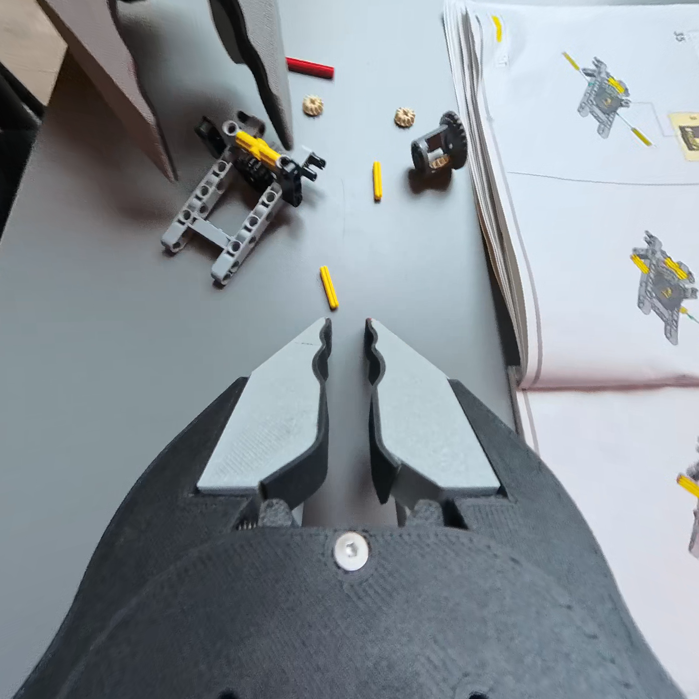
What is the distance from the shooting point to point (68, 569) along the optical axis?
127 millimetres

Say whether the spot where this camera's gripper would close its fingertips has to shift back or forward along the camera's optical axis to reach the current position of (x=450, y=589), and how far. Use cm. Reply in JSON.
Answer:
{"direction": "back", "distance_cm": 10.7}

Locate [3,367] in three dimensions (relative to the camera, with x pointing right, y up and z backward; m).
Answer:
(-0.170, -0.009, -0.144)

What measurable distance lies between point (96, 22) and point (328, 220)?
0.370ft

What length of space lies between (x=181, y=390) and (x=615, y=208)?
0.850 ft

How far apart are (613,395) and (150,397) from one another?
232 mm

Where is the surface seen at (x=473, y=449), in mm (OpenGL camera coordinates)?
(31, -25, -72)

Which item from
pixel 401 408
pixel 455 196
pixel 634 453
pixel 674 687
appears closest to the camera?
pixel 674 687

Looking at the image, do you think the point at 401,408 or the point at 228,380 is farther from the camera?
the point at 228,380

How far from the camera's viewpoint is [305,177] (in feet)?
0.568

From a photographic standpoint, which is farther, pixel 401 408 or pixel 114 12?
pixel 114 12

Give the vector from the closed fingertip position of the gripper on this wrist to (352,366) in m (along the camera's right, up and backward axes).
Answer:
(0.002, -0.023, 0.002)

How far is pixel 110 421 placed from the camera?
0.141m

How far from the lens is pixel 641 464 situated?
143 mm

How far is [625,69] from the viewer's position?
198mm

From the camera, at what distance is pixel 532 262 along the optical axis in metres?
0.148

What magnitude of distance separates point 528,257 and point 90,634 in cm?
18.9

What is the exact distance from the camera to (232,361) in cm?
14.9

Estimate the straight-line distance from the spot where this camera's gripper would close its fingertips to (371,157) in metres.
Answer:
0.106

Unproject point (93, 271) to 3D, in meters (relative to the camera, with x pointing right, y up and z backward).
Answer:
(-0.136, 0.041, -0.156)

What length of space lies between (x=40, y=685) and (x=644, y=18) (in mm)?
414

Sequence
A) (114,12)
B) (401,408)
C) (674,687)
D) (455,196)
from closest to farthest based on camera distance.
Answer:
(674,687) < (401,408) < (114,12) < (455,196)

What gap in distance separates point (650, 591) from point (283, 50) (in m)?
0.304

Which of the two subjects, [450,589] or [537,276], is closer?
[450,589]

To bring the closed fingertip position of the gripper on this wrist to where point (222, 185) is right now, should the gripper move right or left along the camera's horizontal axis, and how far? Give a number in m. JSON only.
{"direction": "left", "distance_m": 0.069}

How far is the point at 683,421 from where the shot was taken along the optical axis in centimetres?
14.8

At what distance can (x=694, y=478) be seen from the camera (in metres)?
0.142
